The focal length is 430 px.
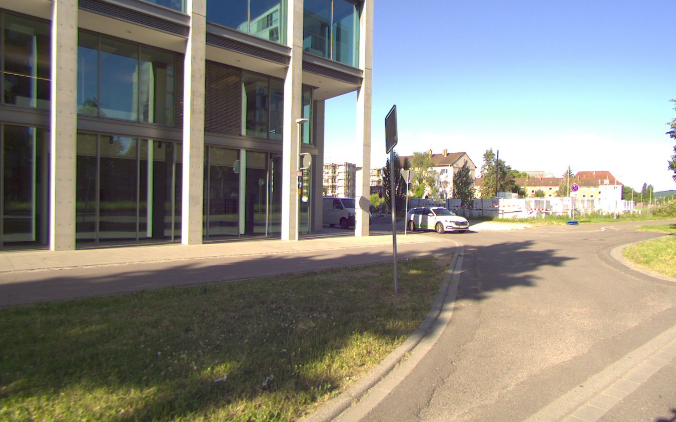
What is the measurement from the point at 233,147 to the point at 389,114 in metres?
11.2

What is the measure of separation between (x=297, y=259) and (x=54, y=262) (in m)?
5.73

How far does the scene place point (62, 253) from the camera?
1139 centimetres

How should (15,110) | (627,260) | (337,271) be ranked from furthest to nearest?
1. (15,110)
2. (627,260)
3. (337,271)

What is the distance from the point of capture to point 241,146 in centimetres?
1782

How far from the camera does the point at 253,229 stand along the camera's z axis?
2333 centimetres

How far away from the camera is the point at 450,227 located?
936 inches

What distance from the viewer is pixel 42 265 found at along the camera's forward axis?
972 cm

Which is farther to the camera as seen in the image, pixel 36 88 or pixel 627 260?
pixel 36 88

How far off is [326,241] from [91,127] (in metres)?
8.88

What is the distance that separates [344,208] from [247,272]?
16.6 metres

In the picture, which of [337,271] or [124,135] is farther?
[124,135]

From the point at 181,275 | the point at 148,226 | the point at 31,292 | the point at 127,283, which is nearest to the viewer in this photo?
the point at 31,292

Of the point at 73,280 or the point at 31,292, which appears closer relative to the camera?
the point at 31,292

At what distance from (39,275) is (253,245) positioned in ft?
23.1

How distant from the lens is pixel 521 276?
9291 millimetres

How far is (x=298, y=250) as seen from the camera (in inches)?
549

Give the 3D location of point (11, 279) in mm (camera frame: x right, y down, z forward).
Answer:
(-6092, 1225, 8166)

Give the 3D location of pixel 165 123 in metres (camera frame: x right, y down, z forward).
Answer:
(-6.28, -3.06, 15.83)

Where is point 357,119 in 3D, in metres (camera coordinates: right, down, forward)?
(0.92, -4.13, 20.09)

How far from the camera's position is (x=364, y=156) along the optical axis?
64.8ft

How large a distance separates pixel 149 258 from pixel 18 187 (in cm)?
539

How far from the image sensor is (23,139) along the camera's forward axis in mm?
13043
